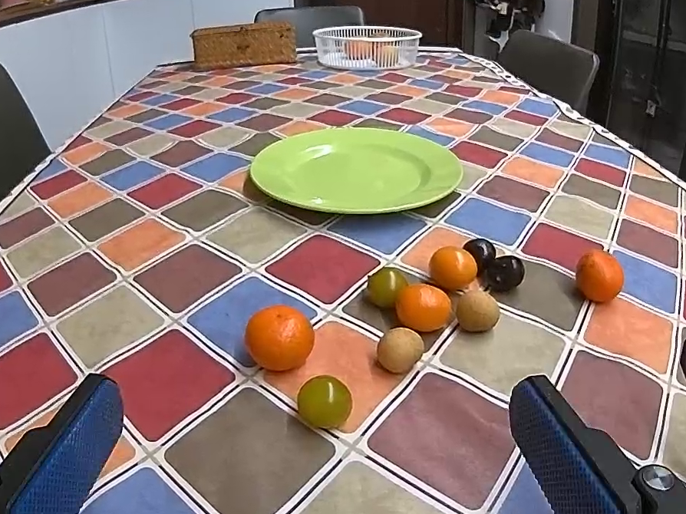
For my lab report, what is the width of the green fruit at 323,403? about 2.8cm
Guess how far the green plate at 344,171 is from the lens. about 50.4cm
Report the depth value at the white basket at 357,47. about 95.5cm
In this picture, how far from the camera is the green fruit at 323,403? about 22.9cm
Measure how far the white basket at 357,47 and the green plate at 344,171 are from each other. about 57.2cm
